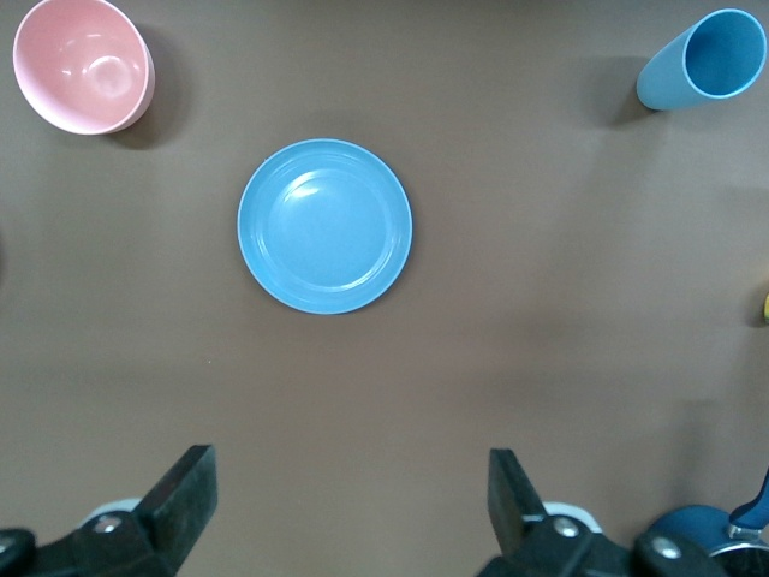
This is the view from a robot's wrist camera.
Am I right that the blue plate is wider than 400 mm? no
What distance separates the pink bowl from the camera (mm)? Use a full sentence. The depth at the pink bowl is 512 mm.
